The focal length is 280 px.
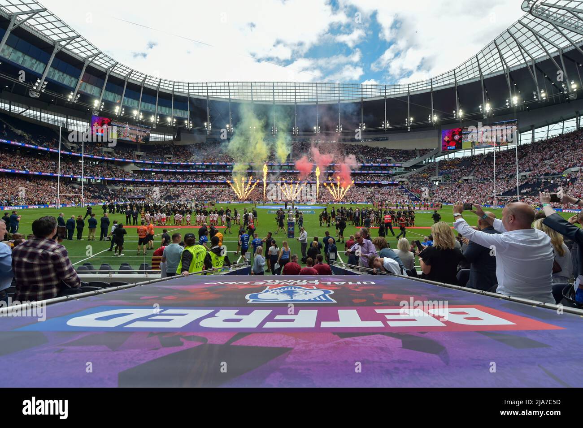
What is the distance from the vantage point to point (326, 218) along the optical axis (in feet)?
82.9

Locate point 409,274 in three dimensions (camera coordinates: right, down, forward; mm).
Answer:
(2831, 1440, 6602)

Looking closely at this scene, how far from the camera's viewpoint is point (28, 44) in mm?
47531

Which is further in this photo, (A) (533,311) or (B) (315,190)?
(B) (315,190)

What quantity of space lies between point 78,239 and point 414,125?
270ft

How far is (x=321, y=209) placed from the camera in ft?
140

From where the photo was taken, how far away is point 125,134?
7344 cm

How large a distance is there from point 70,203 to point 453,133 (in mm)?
83831

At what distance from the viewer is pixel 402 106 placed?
7762 centimetres

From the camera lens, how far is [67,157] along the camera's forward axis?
61125mm

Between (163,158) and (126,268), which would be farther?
(163,158)

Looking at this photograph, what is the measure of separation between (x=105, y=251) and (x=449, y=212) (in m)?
40.0

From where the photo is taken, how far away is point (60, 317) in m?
2.57

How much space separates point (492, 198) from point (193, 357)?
60908 mm

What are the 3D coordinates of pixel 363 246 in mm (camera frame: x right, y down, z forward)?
(2267, 1024, 8734)

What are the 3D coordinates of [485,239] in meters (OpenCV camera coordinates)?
(2.12, 0.28, 3.01)

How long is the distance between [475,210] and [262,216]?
29269mm

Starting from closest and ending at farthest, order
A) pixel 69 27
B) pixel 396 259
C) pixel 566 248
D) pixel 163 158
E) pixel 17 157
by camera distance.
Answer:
1. pixel 566 248
2. pixel 396 259
3. pixel 69 27
4. pixel 17 157
5. pixel 163 158

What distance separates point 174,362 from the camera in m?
1.60

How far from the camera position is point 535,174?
5088 cm

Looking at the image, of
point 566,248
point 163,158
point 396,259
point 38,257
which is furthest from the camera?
point 163,158

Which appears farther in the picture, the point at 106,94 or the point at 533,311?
the point at 106,94

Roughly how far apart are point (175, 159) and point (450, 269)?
279 feet
